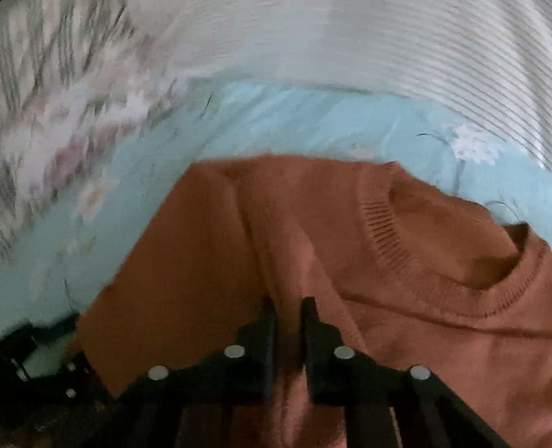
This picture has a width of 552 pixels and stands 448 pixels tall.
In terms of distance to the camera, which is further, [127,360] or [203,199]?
[203,199]

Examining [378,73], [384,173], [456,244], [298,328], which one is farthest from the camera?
[378,73]

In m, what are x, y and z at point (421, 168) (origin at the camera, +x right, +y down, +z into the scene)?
(0.128, -0.052, 0.191)

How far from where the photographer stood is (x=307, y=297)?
11.5 cm

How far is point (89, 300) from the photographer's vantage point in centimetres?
18.0

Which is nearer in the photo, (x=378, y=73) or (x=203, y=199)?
(x=203, y=199)

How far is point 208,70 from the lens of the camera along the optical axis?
38.4cm

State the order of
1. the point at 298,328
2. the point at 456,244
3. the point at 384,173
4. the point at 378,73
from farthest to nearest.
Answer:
the point at 378,73
the point at 384,173
the point at 456,244
the point at 298,328

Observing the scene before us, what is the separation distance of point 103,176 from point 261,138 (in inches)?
9.62

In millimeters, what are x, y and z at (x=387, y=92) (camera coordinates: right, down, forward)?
(130, -160, 246)

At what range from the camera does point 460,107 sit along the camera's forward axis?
0.689 feet

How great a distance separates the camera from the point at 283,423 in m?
0.085

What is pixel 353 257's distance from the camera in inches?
5.53

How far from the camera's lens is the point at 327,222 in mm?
155

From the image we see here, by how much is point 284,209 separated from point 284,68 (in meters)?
0.282

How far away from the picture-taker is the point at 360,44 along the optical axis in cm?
23.4

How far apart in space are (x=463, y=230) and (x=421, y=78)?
8.00 inches

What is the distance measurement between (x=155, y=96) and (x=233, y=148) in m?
0.253

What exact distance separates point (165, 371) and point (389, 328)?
4.45 inches

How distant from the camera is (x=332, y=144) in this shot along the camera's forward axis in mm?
225

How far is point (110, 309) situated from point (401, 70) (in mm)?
377

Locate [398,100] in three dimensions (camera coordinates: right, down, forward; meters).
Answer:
(0.139, -0.145, 0.236)

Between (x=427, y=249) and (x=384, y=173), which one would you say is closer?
(x=427, y=249)
